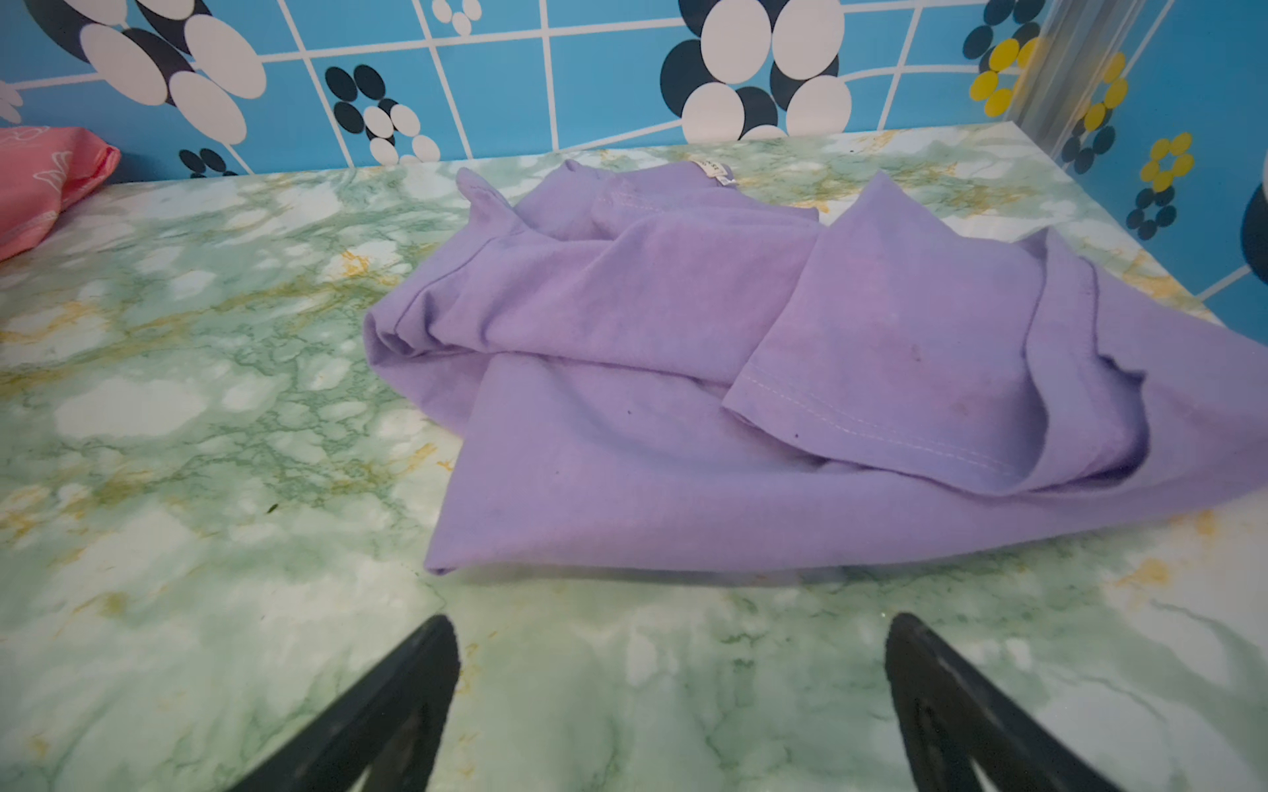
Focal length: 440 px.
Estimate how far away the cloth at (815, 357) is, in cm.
17.2
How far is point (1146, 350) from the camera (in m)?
0.16
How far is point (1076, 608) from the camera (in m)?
0.14
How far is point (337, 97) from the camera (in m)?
0.39
